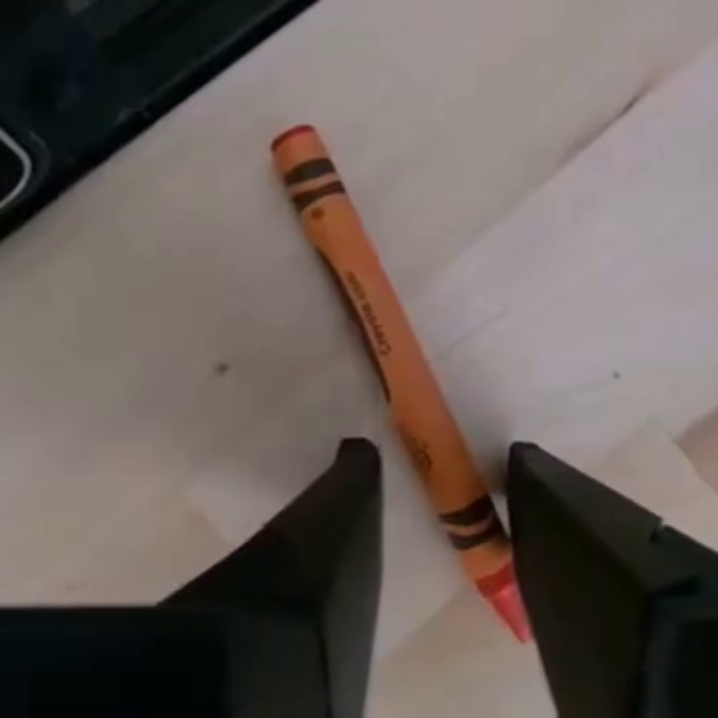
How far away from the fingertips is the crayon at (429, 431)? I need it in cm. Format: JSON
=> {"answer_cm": 1.2}
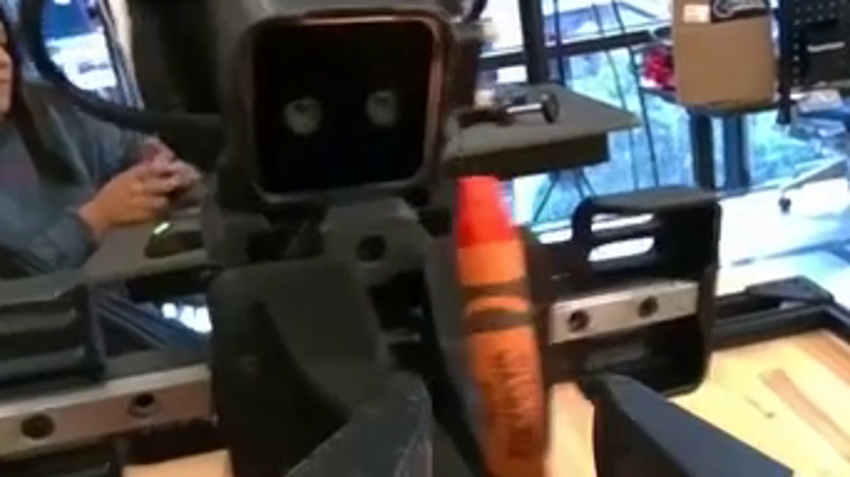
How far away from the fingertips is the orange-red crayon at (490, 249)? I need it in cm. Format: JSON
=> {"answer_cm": 2.2}
